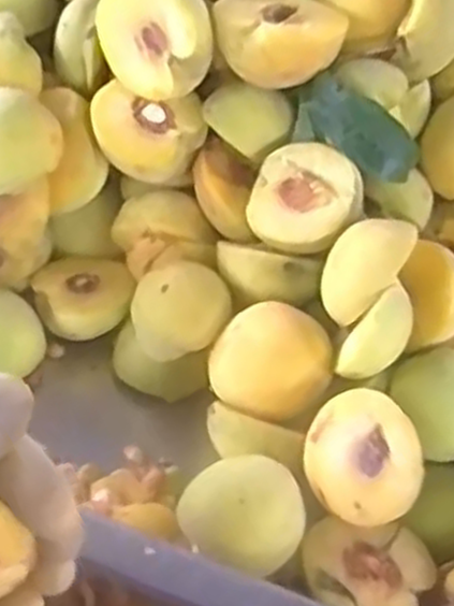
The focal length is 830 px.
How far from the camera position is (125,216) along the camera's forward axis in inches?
19.41

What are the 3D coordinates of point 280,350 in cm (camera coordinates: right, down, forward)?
(2.7, 2.5, 41.8)

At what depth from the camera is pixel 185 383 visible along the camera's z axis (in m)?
0.468

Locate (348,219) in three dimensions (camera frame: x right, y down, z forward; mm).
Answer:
(62, -41, 439)

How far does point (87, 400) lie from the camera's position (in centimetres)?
48.9

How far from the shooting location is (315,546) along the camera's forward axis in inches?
15.15

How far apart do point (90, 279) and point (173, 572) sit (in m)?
0.202

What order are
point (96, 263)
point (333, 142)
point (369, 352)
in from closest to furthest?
point (369, 352), point (333, 142), point (96, 263)

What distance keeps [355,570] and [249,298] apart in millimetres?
153

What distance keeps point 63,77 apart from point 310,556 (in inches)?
12.05

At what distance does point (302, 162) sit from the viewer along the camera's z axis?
45.3 centimetres

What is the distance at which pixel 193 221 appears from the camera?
1.587ft

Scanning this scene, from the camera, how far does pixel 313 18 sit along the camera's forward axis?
18.04 inches

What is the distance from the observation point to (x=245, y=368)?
42.1 cm

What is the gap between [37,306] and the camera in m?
0.488

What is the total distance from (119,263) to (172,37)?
0.129 metres

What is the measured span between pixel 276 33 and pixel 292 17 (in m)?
0.021

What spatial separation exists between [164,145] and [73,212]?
77mm

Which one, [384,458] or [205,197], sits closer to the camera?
[384,458]

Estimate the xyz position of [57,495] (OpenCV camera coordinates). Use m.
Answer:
(-0.064, 0.072, 0.304)

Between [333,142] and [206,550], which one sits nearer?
[206,550]

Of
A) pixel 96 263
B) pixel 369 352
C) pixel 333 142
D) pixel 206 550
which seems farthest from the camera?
pixel 96 263

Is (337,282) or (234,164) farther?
(234,164)
